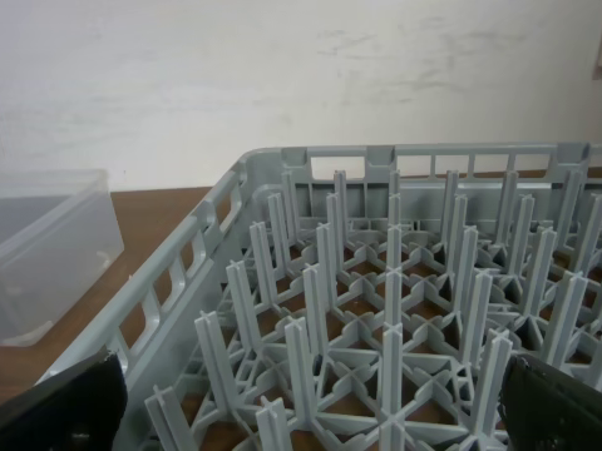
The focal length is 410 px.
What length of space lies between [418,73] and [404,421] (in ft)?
1.443

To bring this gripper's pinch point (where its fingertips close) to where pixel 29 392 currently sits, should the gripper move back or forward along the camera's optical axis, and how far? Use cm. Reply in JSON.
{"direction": "back", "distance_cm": 2.3}

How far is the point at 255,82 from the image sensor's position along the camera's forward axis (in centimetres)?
56.0

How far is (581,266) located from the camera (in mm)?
344

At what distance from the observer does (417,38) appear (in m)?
0.512

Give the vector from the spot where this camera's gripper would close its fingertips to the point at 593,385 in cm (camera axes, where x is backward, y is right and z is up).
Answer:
(-10.8, 14.8, -4.8)

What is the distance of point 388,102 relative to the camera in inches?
21.92

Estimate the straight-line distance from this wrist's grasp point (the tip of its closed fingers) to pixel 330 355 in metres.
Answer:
0.224

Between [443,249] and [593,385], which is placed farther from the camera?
[443,249]

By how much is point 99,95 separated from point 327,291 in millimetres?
467

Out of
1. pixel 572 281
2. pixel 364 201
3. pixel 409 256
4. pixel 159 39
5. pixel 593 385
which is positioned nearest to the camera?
pixel 593 385

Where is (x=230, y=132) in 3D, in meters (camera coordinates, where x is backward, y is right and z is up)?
(-0.601, -0.103, 0.137)

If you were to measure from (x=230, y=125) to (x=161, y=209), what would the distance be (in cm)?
15.5

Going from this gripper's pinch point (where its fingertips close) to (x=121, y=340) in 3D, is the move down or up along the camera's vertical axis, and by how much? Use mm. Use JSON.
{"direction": "down", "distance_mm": 34}

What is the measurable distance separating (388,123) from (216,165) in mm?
265

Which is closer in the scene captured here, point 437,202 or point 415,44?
point 437,202

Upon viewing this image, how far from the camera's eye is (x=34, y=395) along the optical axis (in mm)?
70

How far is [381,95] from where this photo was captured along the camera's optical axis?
55.4cm

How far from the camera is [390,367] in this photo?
0.739 feet

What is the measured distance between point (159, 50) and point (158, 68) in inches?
0.92

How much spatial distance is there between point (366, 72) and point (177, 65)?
25.7cm

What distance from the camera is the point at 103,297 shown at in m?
0.413

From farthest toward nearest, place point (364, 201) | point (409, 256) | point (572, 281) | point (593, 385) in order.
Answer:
1. point (364, 201)
2. point (409, 256)
3. point (572, 281)
4. point (593, 385)

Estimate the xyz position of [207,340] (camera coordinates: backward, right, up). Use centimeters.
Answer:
(-24.6, -5.6, -6.9)

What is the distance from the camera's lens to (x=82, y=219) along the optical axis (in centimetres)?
39.8

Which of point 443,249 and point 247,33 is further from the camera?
point 247,33

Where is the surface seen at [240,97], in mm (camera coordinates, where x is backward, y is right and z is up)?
(-572, -85, 180)
